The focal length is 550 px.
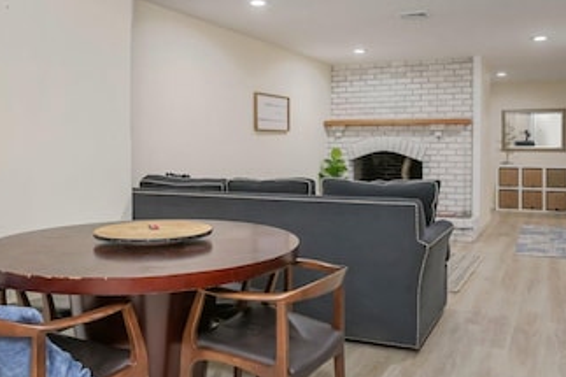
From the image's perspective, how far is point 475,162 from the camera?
701 centimetres

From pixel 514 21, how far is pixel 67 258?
4547 mm

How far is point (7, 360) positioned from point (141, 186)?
2544mm

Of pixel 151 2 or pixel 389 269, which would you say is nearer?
pixel 389 269

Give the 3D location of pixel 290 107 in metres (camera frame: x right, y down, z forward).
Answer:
(0.09, -1.01, 6.77)

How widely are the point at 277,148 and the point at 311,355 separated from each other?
4.76 metres

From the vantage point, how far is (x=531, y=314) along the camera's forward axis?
3.75 metres

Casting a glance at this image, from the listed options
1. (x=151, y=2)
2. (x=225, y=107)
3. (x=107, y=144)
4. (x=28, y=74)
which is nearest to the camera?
(x=28, y=74)

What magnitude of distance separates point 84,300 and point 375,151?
6.23 meters

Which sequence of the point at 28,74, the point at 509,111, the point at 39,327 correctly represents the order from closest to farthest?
the point at 39,327 < the point at 28,74 < the point at 509,111

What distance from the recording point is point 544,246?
20.2 feet

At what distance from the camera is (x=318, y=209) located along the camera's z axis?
3.23 m

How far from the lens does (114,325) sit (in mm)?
1999

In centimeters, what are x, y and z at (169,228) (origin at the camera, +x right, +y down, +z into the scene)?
(-46, 16, 225)

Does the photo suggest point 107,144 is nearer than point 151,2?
Yes

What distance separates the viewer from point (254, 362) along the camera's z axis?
1.84 meters

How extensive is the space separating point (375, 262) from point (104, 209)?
5.73 ft

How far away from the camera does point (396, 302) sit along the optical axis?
3.10m

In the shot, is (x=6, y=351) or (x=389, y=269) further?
(x=389, y=269)

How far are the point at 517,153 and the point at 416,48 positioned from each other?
4135mm

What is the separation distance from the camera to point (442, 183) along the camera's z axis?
23.9 feet

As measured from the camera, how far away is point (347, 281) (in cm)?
322

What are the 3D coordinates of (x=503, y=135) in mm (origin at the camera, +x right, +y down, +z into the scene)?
(3886, -941, 9592)
